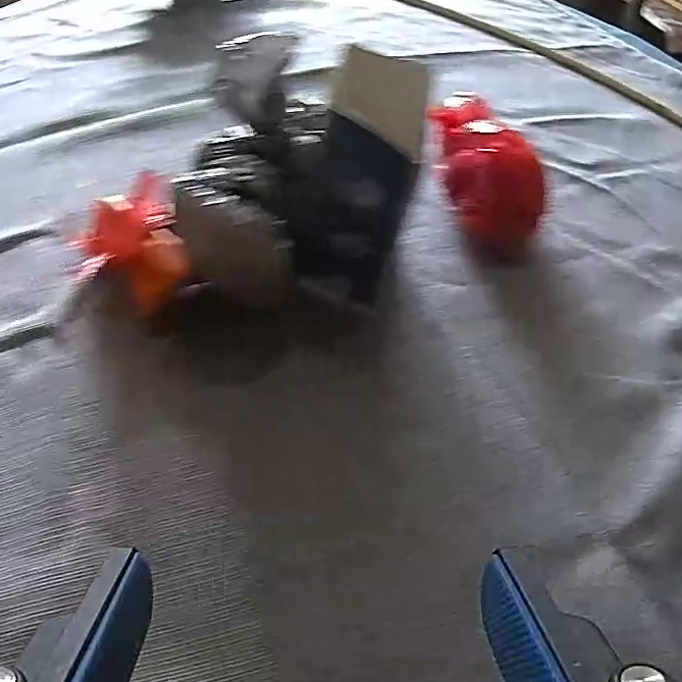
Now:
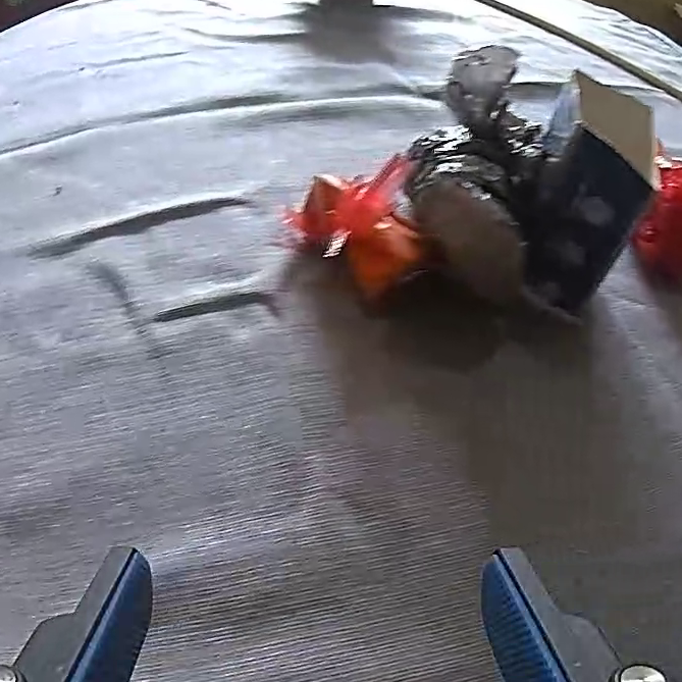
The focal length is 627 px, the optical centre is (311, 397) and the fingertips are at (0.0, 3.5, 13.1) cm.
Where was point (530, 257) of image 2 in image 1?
[298, 255]
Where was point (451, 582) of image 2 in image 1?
[209, 613]
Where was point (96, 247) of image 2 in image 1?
out of view
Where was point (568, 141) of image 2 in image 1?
[327, 125]
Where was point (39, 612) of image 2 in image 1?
out of view
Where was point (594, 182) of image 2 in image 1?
[357, 165]
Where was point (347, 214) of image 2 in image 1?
[113, 235]
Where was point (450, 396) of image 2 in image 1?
[223, 413]
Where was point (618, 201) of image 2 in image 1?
[388, 181]
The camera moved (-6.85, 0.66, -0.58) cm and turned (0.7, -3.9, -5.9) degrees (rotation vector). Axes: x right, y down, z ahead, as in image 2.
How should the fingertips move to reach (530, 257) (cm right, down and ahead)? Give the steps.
Same point in image 1: (298, 255)
Lens distortion: too large to triangulate
Estimated depth ≈ 24.7 cm
Right of the camera ≈ 9.2 cm
Down from the camera ≈ -5.9 cm
From the fingertips = (right, down, depth) - fingertips = (9.2, -5.9, 24.7) - (0.0, 3.5, 13.1) = (9.2, -9.4, 11.6) cm
Between the fingers? no
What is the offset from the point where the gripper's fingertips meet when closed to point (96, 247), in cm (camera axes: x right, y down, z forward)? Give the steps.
Same point in image 1: out of view, so can't triangulate
Estimated depth ≈ 27.7 cm
Right of the camera ≈ -10.1 cm
Down from the camera ≈ -7.1 cm
From the fingertips = (right, down, depth) - fingertips = (-10.1, -7.1, 27.7) - (0.0, 3.5, 13.1) = (-10.1, -10.6, 14.6) cm
Between the fingers? no
